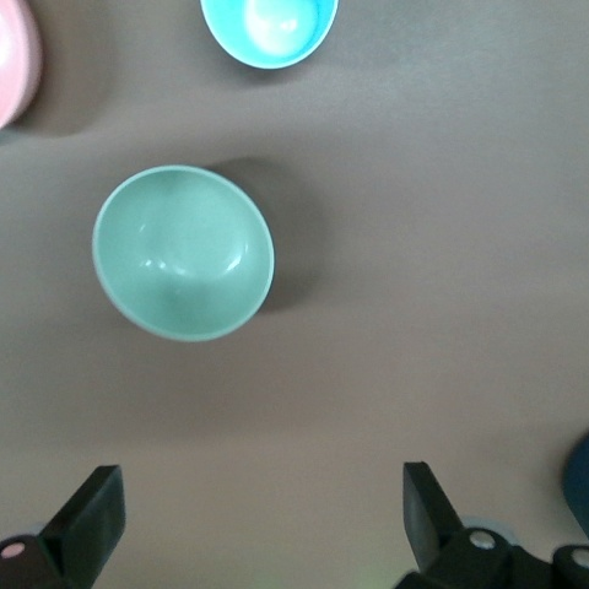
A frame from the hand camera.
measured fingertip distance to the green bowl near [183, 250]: 271 mm
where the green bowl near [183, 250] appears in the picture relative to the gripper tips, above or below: above
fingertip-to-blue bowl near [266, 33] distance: 306 mm
